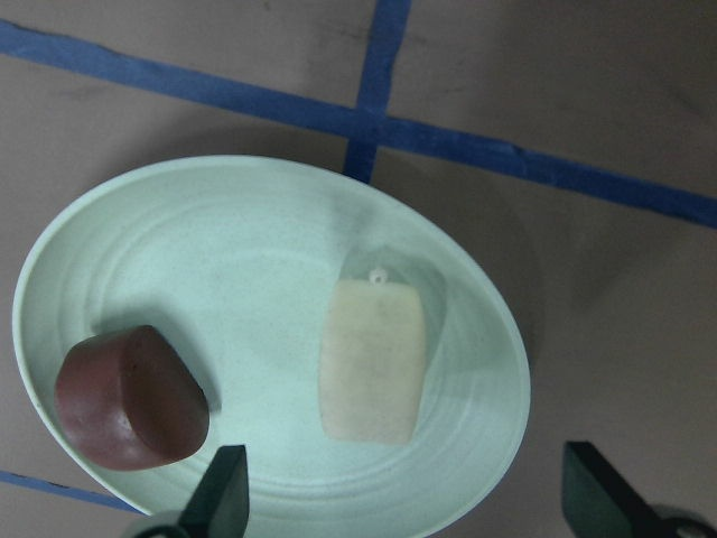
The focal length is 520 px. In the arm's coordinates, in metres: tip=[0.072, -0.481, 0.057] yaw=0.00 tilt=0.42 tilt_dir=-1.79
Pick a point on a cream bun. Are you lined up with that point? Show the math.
Cream bun: at (374, 359)
Where the gripper would land: (402, 413)
Offset right in the image: about -0.010 m
Offset up in the image: about 0.020 m
Image right, in the arm's axes = (cos(yaw), sin(yaw)) = (cos(0.00), sin(0.00)) = (1.000, 0.000)
Image up, in the arm's axes = (-sin(yaw), cos(yaw)) = (0.000, 1.000)
Move = offset right * image right + offset up * image up = -0.010 * (1.000, 0.000) + 0.020 * (0.000, 1.000) = (-0.010, 0.020) m
Goal = tip + move = (0.072, -0.481) + (-0.010, 0.020) = (0.062, -0.461) m
Distance to move = sqrt((-0.010)^2 + 0.020^2) = 0.022 m
Lined up (within 0.02 m)? 0.022 >= 0.02, so no
